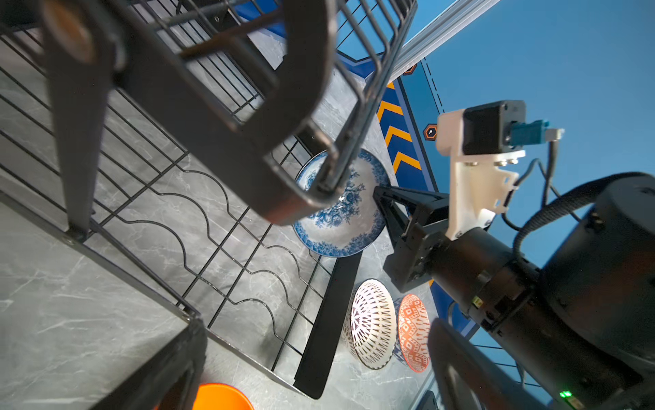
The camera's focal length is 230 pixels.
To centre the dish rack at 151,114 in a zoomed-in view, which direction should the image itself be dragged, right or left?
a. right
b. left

a. right

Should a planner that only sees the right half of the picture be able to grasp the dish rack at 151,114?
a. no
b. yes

a. no

